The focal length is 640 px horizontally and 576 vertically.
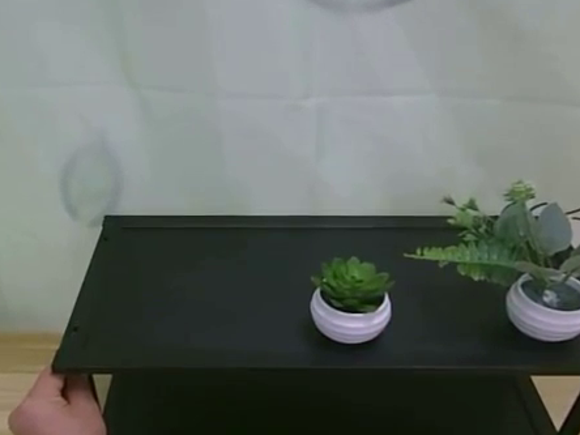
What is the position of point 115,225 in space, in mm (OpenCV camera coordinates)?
(-176, 9, 629)

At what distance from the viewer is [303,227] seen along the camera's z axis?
2.087 ft

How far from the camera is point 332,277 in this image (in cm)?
50.2

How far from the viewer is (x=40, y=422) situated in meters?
0.446

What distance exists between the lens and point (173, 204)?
64.3 cm

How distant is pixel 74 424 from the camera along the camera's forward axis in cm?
45.5

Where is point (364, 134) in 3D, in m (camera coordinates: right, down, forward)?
(0.070, -0.087, 0.617)

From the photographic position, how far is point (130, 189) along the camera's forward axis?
63.7 centimetres

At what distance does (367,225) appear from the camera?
2.125 feet

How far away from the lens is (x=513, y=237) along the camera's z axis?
51.8 cm

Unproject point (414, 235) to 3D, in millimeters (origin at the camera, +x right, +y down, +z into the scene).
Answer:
(122, 20, 643)

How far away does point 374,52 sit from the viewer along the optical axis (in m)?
0.579
